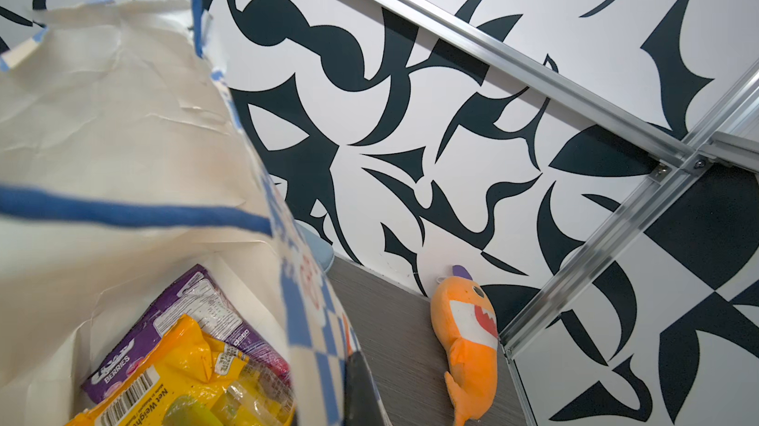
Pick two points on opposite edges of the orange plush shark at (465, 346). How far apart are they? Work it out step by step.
True span ≈ 8.5 cm
Opposite edges: (446, 351), (497, 340)
Span in pixels = √((497 - 446)² + (351 - 340)²) = 52 px
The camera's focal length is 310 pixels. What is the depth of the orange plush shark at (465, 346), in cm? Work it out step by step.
Distance from the camera = focal length · true span / span in pixels = 310 · 8.5 / 52 = 50.7 cm
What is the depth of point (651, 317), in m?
0.45
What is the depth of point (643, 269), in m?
0.49
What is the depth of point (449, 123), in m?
0.52
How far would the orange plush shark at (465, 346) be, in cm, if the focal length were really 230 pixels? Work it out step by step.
Distance from the camera = focal length · true span / span in pixels = 230 · 8.5 / 52 = 37.6 cm
